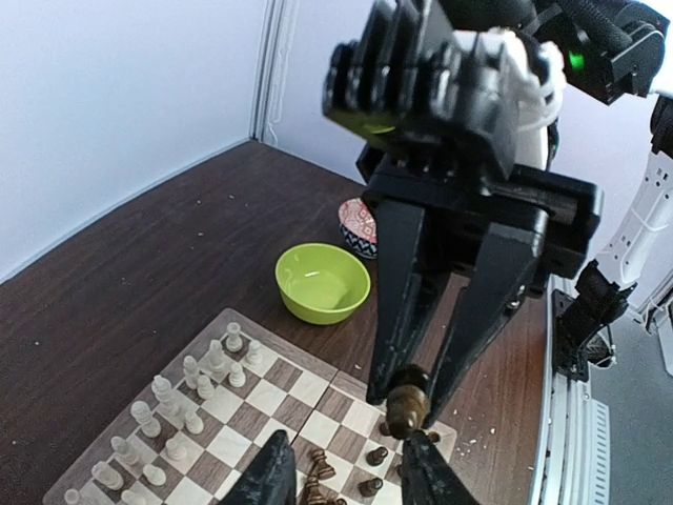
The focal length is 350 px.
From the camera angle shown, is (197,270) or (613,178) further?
(613,178)

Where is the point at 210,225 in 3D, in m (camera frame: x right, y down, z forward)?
(-0.208, -0.057, 0.516)

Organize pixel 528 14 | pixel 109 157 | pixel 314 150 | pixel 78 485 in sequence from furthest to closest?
pixel 314 150 → pixel 109 157 → pixel 78 485 → pixel 528 14

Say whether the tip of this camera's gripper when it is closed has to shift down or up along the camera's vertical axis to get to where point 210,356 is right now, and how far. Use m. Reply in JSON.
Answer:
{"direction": "down", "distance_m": 0.033}

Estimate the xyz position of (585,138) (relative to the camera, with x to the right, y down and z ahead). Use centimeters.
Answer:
(44.1, -22.9, 52.6)

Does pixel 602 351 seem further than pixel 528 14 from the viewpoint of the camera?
Yes

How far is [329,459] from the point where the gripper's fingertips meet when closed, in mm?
226

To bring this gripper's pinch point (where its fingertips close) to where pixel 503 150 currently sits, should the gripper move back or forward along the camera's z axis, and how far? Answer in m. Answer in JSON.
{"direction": "back", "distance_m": 0.026}

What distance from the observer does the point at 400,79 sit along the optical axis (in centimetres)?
5.3

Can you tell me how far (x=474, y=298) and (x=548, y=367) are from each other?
44.7cm

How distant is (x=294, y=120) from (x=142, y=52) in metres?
0.405

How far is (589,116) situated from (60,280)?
88.0 cm

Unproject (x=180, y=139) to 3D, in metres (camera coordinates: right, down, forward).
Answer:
(-0.318, -0.236, 0.602)

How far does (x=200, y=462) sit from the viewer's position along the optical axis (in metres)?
0.251

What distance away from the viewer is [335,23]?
61.8 cm

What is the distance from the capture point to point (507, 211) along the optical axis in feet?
0.366

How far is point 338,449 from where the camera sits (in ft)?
0.955

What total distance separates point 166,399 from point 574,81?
0.369 meters

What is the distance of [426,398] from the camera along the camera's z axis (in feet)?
0.368

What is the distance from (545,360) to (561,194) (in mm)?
449

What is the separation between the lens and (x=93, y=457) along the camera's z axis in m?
0.222

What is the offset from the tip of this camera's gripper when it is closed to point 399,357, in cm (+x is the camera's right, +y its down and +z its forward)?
(1.9, -1.6, 4.0)

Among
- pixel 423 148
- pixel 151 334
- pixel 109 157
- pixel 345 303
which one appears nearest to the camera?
pixel 423 148

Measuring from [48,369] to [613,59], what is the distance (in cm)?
53.0

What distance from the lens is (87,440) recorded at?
0.248m

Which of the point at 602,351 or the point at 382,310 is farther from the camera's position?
the point at 602,351

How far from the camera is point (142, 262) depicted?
1.410 feet
